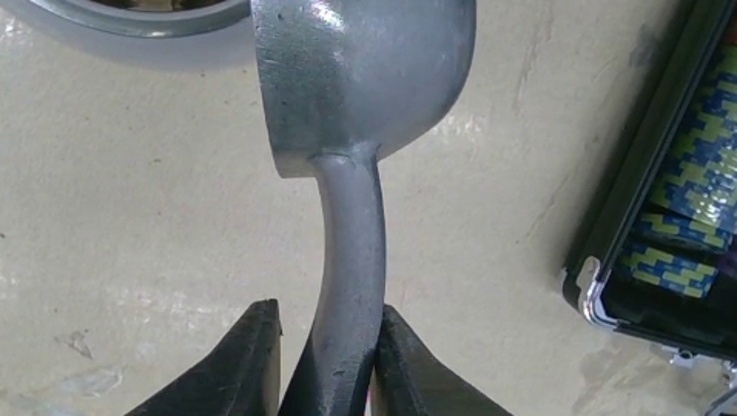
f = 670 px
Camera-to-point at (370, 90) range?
Approximately 116mm.
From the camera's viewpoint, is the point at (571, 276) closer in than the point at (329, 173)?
No.
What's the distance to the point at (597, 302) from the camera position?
Approximately 282mm.
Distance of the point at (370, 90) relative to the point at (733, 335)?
Approximately 263mm.
